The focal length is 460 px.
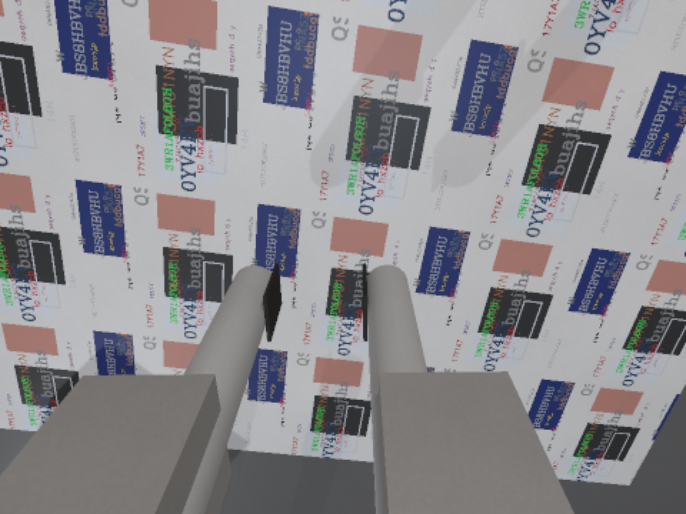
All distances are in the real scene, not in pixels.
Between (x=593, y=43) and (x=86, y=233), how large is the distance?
0.159 meters

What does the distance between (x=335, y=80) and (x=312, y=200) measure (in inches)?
1.39

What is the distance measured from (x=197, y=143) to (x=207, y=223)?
0.025 m

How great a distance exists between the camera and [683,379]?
0.544ft

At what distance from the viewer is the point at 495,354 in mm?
163

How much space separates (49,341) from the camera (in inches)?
6.48

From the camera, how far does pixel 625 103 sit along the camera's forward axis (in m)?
0.126

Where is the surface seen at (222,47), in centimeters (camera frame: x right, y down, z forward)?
(-3.2, -5.6, 12.3)

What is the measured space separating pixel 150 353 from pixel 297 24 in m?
0.120

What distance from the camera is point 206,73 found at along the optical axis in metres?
0.126

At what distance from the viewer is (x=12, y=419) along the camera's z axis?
0.590 ft

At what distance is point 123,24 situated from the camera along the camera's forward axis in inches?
4.80

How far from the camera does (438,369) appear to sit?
16.6 cm

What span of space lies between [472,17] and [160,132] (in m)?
0.092

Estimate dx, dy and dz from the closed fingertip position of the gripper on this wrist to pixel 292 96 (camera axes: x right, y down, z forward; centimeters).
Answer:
(-0.8, -5.2, -0.2)

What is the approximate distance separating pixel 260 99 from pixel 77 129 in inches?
2.10

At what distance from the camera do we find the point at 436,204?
140mm

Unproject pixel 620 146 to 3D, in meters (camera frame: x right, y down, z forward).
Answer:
(0.082, -0.033, 0.131)

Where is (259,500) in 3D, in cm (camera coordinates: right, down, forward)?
(-3.6, 10.4, 19.7)
